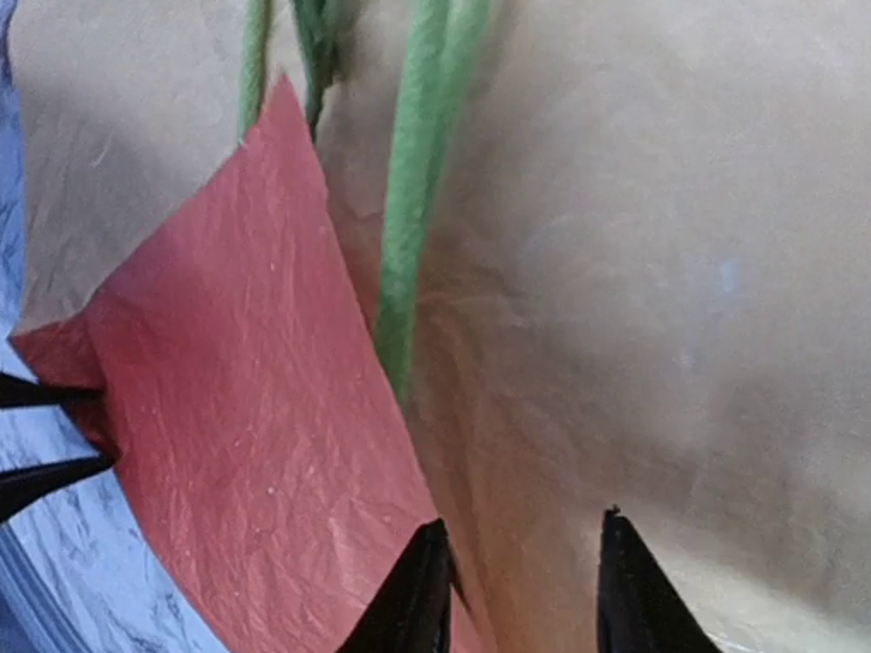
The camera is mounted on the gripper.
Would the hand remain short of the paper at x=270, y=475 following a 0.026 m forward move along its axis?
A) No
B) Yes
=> B
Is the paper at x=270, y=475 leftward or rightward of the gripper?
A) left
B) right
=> A
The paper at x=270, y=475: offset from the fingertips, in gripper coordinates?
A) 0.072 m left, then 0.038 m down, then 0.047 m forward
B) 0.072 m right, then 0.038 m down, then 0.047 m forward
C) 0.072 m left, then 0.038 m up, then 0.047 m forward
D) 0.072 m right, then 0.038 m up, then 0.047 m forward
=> A
